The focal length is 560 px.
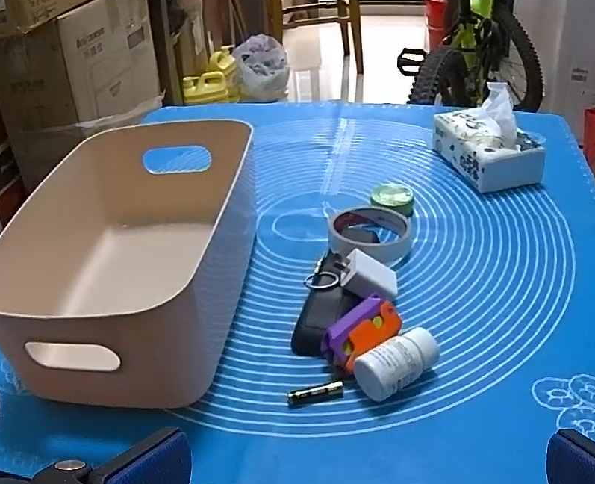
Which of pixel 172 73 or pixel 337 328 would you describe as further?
pixel 172 73

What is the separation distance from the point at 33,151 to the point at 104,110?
20.5cm

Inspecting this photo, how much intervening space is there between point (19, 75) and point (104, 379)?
1.020m

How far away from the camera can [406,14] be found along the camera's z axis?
10.292 ft

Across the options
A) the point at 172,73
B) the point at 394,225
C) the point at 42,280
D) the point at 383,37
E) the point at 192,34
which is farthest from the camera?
the point at 383,37

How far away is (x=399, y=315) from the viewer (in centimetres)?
45.5

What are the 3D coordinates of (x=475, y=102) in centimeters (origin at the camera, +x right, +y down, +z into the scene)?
(36.6, -30.1, 111.4)

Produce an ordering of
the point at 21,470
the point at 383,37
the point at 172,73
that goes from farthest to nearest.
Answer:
the point at 383,37 > the point at 172,73 > the point at 21,470

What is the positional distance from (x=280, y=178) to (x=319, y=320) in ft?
0.926

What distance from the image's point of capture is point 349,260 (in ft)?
1.617

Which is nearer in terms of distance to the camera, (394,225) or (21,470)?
(21,470)

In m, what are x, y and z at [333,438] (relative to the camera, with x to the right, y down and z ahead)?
(0.024, 0.141, 0.388)

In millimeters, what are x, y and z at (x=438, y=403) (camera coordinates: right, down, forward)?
(106, 122, 402)

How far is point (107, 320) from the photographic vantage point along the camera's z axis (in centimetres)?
34.9

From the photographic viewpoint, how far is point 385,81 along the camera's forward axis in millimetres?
2232

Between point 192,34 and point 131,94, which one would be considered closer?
point 131,94

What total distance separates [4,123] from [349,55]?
1.653 metres

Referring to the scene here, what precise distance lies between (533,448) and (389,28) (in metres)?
2.899

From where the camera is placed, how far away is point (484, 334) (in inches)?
17.85

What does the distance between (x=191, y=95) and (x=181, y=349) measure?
4.854 feet

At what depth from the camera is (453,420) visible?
0.386m

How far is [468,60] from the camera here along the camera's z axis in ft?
3.664

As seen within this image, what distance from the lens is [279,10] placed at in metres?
2.125
